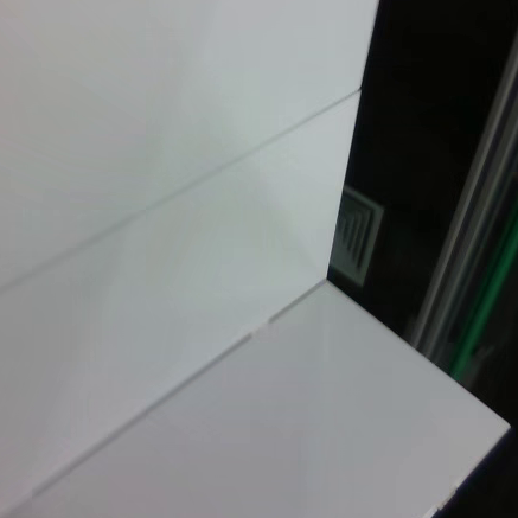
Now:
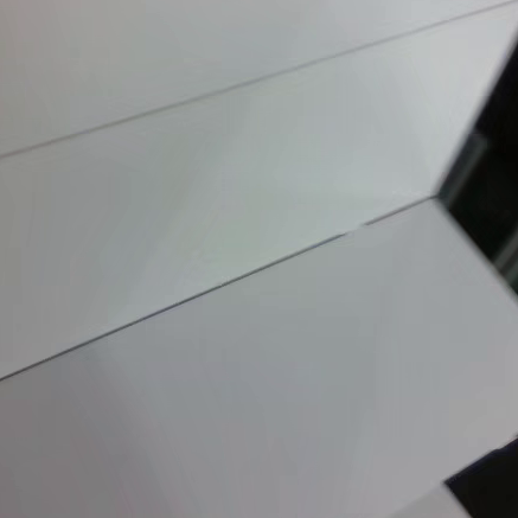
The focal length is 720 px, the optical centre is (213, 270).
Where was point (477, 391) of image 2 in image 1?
[410, 457]
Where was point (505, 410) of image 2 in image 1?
[441, 470]
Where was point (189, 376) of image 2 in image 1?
[127, 514]
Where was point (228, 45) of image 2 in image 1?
[84, 198]
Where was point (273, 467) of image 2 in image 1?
out of view
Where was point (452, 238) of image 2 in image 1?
[354, 314]
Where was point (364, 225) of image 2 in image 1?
[270, 321]
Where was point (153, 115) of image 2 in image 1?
[28, 276]
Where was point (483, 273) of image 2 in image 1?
[390, 340]
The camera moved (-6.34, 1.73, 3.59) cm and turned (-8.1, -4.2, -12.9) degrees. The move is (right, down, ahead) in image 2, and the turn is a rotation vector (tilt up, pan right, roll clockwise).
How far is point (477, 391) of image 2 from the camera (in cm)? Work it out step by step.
Match in image 1: (410, 457)
Lens distortion: small
With the camera's turn undone = (410, 457) rotated by (8.1, 4.2, 12.9) degrees = (425, 399)
Disparity in x = 425 − 477 = -52 px
Pixels from centre = 425 − 213 = 212 px
Depth = (focal length × move right − pixels from centre × move ahead) / disparity = (720 × (-6.34) − 212 × 3.59) / (-52) = (-4564.8 − 761.08) / (-52) = -5325.88 / (-52) = 102.4 cm
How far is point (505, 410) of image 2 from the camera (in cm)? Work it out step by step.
Match in image 1: (441, 470)
Lens distortion: small
With the camera's turn undone = (441, 470) rotated by (8.1, 4.2, 12.9) degrees = (452, 419)
Disparity in x = 452 − 505 = -53 px
Pixels from centre = 452 − 213 = 239 px
Depth = (focal length × move right − pixels from centre × move ahead) / disparity = (720 × (-6.34) − 239 × 3.59) / (-53) = (-4564.8 − 858.01) / (-53) = -5422.81 / (-53) = 102.3 cm
